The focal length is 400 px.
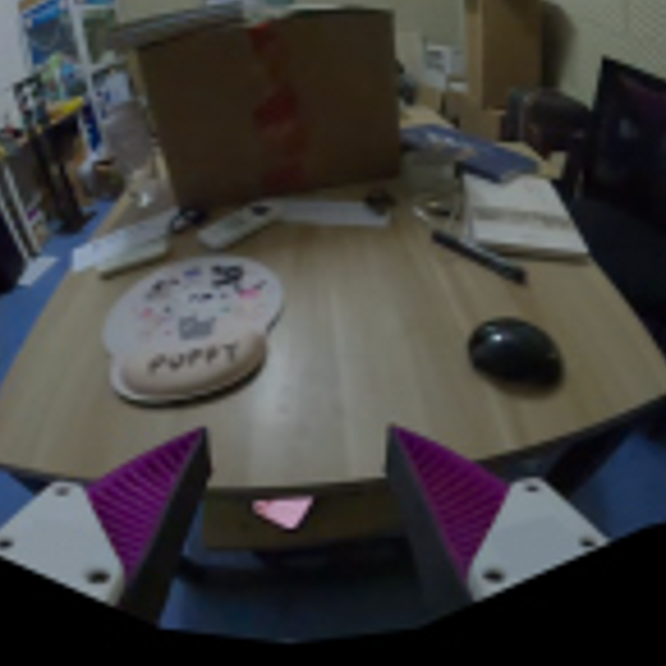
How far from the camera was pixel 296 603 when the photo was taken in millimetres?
778

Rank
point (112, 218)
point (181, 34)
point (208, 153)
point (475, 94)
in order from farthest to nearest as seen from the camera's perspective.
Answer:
point (475, 94)
point (112, 218)
point (208, 153)
point (181, 34)

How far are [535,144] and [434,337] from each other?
171.8 cm

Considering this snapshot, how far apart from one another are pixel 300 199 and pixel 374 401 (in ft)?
1.39

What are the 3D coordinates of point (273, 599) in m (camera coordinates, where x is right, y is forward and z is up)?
(-0.118, 0.786, -0.640)

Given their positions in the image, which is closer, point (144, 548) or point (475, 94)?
point (144, 548)

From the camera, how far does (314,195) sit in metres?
0.67

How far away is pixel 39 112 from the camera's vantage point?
184.5 cm

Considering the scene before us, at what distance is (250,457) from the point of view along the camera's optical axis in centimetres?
32.7

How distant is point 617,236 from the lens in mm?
973

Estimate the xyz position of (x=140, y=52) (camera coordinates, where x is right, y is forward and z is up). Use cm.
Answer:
(-28.8, 44.9, 42.2)

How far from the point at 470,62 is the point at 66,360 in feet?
8.49

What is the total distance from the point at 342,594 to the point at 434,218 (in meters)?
0.83

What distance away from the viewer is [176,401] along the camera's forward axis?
0.37m

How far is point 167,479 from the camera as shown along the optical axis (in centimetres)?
11.6

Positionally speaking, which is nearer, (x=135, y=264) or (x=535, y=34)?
(x=135, y=264)

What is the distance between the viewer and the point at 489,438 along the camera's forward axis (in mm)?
320

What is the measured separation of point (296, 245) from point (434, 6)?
375.2cm

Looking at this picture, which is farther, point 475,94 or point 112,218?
point 475,94

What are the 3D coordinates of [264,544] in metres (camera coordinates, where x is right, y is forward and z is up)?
(-0.094, 0.544, -0.325)

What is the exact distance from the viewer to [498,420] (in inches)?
13.06

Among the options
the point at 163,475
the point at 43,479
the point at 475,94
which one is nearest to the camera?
the point at 163,475

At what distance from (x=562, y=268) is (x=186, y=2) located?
4.01m
